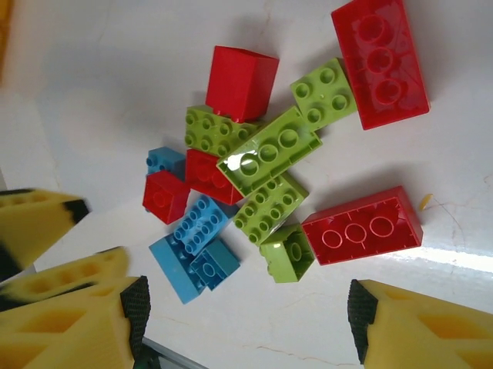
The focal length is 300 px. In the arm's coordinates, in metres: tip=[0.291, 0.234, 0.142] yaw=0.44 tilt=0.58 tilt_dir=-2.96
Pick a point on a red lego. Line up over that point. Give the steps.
Red lego: at (379, 223)
Going straight down, the gripper lands at: (353, 183)
Offset right in the picture ~ 0.021 m
Offset up in the picture ~ -0.016 m
Picture right, in the arm's axes = (cos(yaw), sin(yaw)) = (cos(0.44), sin(0.44)) = (0.905, 0.426)
Picture up, in the arm's axes = (-sin(yaw), cos(yaw)) = (-0.426, 0.905)
Move = offset right * picture right + offset up * picture up = 0.021 * (0.905, 0.426) + (-0.016) * (-0.426, 0.905) = (0.026, -0.006) m
Goal = tip + move = (0.291, 0.234) + (0.026, -0.006) = (0.317, 0.228) m
Distance to move = sqrt(0.026**2 + (-0.006)**2) = 0.027 m
Lined up to begin with (within 0.02 m)? 0.027 >= 0.02, so no
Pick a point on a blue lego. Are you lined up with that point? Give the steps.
Blue lego: at (216, 263)
Going straight down, the gripper lands at: (353, 183)
Offset right in the picture ~ -0.098 m
Offset up in the picture ~ -0.083 m
Picture right, in the arm's axes = (cos(yaw), sin(yaw)) = (cos(0.44), sin(0.44)) = (0.905, 0.426)
Picture up, in the arm's axes = (-sin(yaw), cos(yaw)) = (-0.426, 0.905)
Move = offset right * picture right + offset up * picture up = -0.098 * (0.905, 0.426) + (-0.083) * (-0.426, 0.905) = (-0.053, -0.117) m
Goal = tip + move = (0.291, 0.234) + (-0.053, -0.117) = (0.238, 0.117) m
Distance to move = sqrt((-0.053)**2 + (-0.117)**2) = 0.128 m
Lined up (within 0.02 m)? 0.128 >= 0.02, so no
